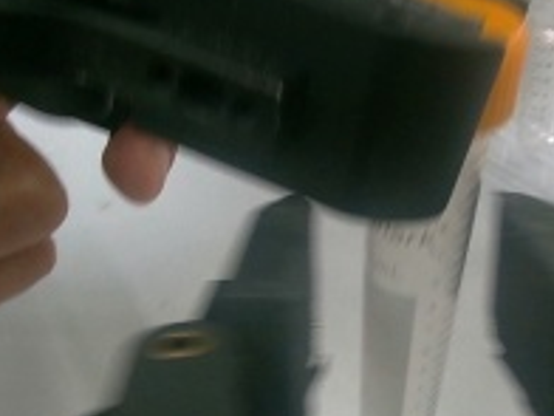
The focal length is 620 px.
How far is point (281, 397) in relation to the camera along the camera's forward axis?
0.259ft

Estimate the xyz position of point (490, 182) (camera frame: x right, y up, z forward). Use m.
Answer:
(0.091, 0.011, 0.255)

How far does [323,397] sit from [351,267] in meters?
0.057

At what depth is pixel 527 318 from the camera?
0.083m

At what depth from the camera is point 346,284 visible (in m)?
0.226

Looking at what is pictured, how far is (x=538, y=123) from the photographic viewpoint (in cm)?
23.2

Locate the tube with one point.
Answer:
(414, 338)

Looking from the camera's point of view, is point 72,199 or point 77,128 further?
point 77,128

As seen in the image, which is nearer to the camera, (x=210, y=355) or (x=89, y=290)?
(x=210, y=355)

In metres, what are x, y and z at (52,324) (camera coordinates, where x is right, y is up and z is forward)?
(-0.081, -0.043, 0.236)

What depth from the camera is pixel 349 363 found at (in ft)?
0.653

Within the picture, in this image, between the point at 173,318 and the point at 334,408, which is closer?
the point at 334,408

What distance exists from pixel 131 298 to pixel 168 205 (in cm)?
5.3

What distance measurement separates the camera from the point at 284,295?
78mm

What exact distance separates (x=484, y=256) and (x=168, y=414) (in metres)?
0.187

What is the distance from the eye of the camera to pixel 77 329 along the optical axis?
232 mm

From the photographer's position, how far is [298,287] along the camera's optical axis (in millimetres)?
80

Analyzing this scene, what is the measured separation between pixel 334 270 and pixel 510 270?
0.469 feet
